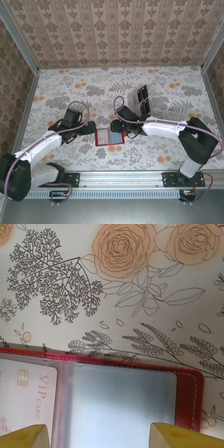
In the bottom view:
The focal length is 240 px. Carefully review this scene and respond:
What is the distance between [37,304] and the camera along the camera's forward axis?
0.168 metres

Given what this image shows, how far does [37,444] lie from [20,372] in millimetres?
99

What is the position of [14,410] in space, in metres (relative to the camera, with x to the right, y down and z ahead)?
(-0.070, 0.053, 0.162)

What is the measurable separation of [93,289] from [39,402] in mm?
85

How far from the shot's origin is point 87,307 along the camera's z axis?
6.08 inches

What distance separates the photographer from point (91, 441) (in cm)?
14.9

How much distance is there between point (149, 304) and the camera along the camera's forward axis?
141 mm

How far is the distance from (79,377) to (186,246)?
0.330 feet

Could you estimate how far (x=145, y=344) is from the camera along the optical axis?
0.462ft

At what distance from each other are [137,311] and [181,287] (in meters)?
0.027

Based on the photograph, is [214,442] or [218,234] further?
[218,234]

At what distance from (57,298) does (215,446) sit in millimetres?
129

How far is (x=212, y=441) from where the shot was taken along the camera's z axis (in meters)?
0.074

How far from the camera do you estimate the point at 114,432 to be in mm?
144

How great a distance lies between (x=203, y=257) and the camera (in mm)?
131

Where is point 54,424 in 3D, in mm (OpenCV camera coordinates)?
(-40, 61, 157)

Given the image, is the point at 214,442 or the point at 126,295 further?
the point at 126,295

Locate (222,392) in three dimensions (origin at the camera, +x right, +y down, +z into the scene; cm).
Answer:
(5.7, 2.9, 12.6)

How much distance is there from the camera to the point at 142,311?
0.142 metres

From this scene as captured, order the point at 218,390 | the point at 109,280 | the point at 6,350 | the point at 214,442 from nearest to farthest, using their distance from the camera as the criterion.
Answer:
the point at 214,442, the point at 218,390, the point at 109,280, the point at 6,350

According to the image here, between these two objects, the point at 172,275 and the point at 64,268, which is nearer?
the point at 172,275

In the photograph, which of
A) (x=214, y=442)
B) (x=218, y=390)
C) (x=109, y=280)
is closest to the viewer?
(x=214, y=442)
